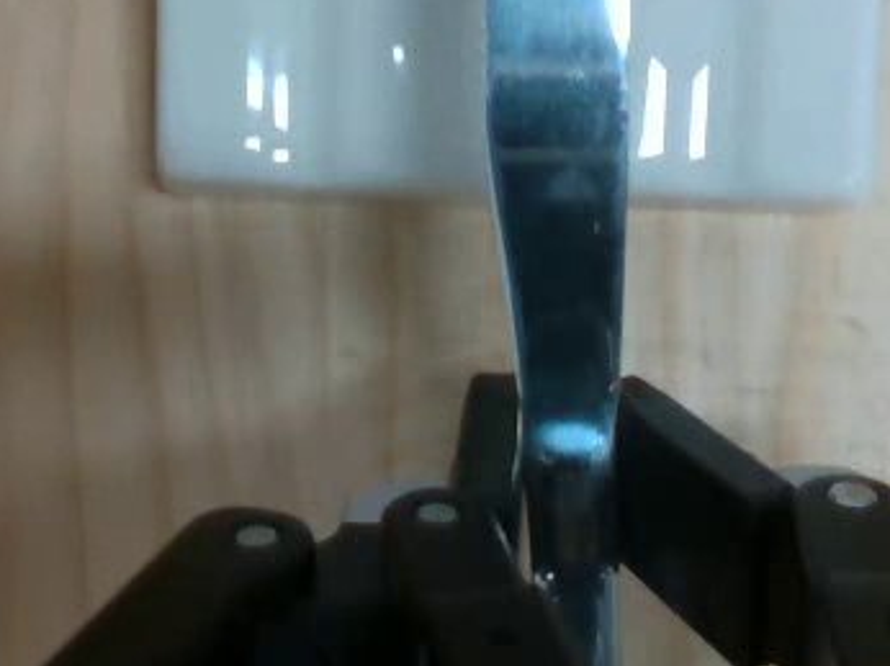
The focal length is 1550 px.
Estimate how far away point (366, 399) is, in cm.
23.7
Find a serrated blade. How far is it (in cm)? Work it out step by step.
Pixel: (531, 6)
Edge pixels: (492, 156), (626, 156)
Size in pixels = 626 - 492 = 134 px
Actual size ≈ 1.3 cm
Distance = focal length * actual size / size in pixels = 1550 * 1.3 / 134 = 15.0 cm
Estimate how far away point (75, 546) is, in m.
0.24
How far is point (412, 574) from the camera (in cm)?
13.6
